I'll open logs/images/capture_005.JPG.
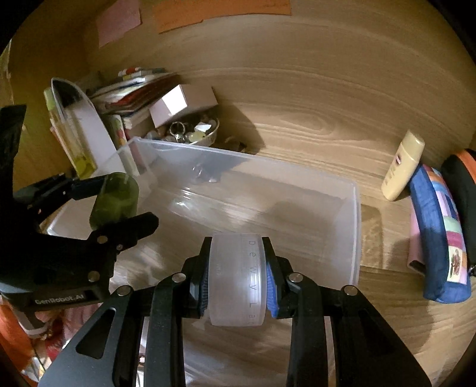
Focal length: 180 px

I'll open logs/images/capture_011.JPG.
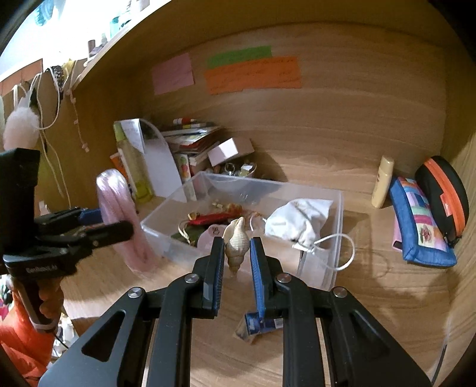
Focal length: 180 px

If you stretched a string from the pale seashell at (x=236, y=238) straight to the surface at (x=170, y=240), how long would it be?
~125 millimeters
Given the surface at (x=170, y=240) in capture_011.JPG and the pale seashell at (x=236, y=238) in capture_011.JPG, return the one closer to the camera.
The pale seashell at (x=236, y=238) in capture_011.JPG
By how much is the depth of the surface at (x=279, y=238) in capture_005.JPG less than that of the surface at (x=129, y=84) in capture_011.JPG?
225 millimeters
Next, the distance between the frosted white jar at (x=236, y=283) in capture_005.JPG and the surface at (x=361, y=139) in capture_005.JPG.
~247 millimeters
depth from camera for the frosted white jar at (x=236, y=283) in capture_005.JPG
~83 millimeters
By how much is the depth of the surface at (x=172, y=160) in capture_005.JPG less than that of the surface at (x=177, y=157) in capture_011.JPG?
167 millimeters
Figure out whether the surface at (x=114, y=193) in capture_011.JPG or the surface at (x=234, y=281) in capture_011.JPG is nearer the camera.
The surface at (x=114, y=193) in capture_011.JPG
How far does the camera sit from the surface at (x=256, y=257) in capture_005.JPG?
~92 millimeters
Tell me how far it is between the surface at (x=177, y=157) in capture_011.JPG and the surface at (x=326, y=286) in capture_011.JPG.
~353 millimeters
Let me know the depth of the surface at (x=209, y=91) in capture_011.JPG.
~363 millimeters
